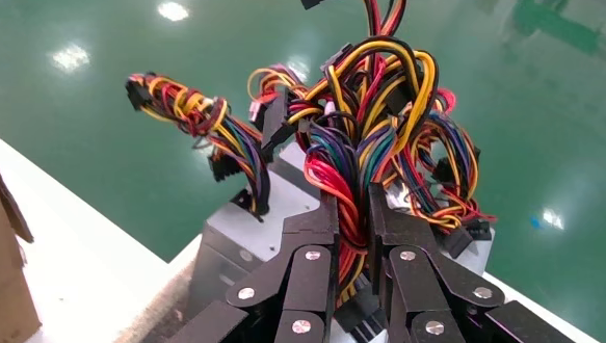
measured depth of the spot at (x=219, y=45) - 228 cm
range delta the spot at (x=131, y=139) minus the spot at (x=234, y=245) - 136 cm
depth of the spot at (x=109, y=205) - 146 cm
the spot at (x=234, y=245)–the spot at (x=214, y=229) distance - 2 cm
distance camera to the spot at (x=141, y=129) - 173 cm
